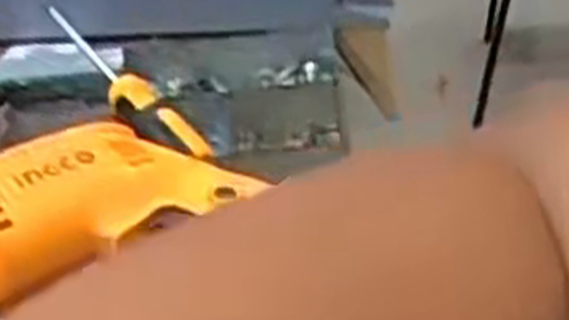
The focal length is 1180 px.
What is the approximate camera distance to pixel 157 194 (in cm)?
61.8

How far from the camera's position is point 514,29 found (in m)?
2.201

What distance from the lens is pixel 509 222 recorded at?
24.6 centimetres

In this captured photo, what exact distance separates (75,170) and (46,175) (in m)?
0.017

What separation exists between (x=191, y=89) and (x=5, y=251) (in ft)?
1.078

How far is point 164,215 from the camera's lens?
611 mm

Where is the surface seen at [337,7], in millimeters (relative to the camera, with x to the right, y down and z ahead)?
(42, -123, 969)

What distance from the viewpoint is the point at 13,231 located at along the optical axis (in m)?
0.581

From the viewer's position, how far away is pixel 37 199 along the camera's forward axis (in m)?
0.593

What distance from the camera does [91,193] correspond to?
1.992 ft

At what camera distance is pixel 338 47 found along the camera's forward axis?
1031mm

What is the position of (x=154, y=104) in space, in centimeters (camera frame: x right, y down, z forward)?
(-8.4, -3.6, 76.1)

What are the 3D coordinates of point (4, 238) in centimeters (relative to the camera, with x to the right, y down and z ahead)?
(-13.9, 3.9, 57.9)

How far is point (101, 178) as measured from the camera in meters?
0.617
